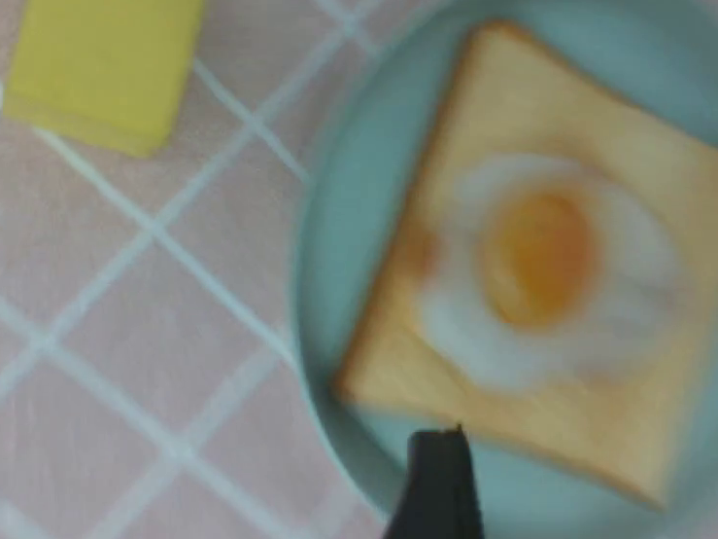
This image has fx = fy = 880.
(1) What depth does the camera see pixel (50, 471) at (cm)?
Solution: 25.3 centimeters.
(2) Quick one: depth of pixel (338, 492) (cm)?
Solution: 29.5 centimeters.
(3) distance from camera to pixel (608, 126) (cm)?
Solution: 28.1 centimeters.
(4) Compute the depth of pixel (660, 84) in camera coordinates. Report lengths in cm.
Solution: 29.9 centimeters.
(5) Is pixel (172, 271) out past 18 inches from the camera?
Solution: Nope.
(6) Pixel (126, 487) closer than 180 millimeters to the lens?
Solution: Nope.
